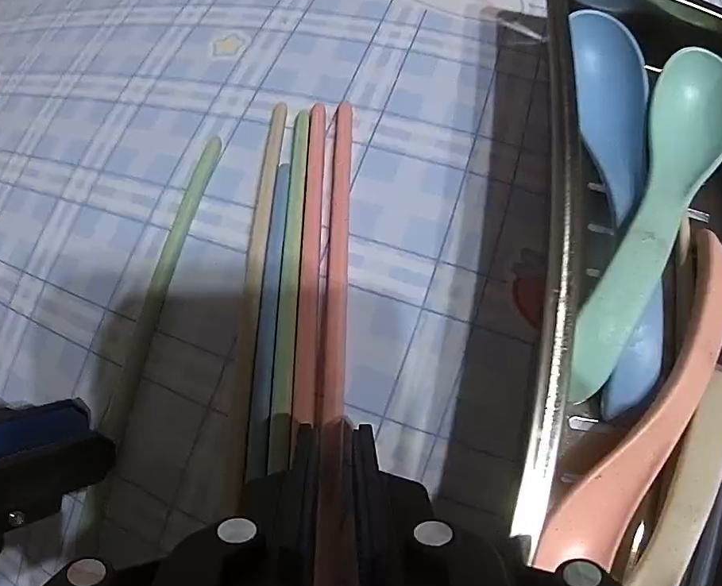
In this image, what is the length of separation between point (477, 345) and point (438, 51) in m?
0.119

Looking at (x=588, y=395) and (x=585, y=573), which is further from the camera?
(x=588, y=395)

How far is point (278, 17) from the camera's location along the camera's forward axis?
19.4 cm

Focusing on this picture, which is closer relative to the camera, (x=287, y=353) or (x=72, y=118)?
(x=287, y=353)

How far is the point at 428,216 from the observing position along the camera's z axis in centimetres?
15.6

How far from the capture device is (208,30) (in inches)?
7.73

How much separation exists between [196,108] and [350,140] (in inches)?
2.66

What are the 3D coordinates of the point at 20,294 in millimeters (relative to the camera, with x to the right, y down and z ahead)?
(-137, -1, 163)

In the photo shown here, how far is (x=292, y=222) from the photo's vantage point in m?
0.158

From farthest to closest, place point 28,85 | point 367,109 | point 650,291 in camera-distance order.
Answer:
point 28,85 > point 367,109 > point 650,291

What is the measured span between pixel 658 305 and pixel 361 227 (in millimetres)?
95

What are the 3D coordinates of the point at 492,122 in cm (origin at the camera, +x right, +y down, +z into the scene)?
(4.8, -6.2, 16.6)

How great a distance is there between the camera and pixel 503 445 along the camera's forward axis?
0.132 metres

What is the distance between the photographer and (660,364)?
11.9 cm

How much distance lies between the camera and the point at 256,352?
0.146 meters

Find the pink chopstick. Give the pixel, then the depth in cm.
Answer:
(338, 277), 15.1 cm

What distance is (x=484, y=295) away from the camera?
146mm
